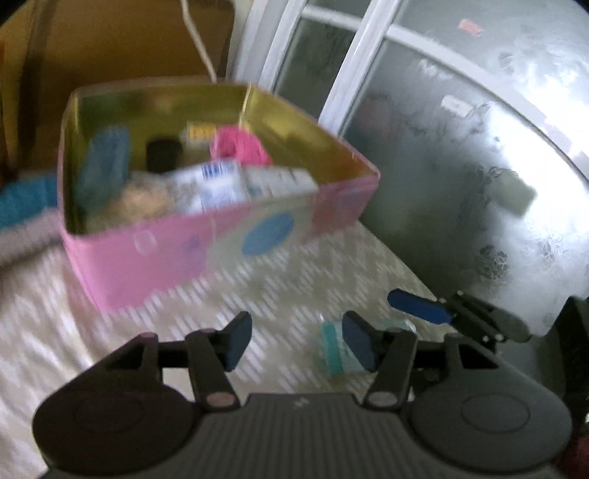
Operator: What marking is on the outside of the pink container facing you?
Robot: It has a blue oval on a pale patch.
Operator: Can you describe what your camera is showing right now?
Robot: A pink open container full of assorted items sits on a pale patterned surface beside frosted glass panes, with black gripper parts in the foreground.
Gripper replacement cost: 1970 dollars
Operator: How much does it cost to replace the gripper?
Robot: 1970 dollars
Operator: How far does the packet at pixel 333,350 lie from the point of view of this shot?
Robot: About 19.2 centimeters
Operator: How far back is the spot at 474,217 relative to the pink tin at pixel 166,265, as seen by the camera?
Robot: About 15.5 centimeters
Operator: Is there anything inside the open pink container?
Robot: Yes, it holds several assorted items.
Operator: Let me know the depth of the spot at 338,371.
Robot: About 18.4 centimeters
